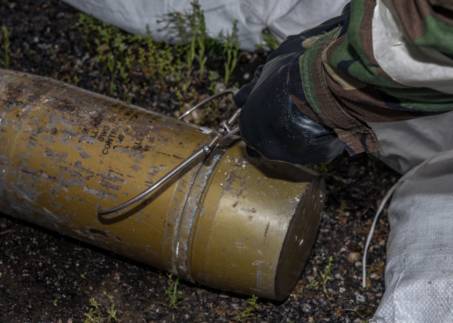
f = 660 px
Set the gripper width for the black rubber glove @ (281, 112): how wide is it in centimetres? For the black rubber glove @ (281, 112), the width is 10.2 cm.
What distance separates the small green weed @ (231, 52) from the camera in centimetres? The range from the camera to the small green weed @ (231, 52) is 87.1 cm.
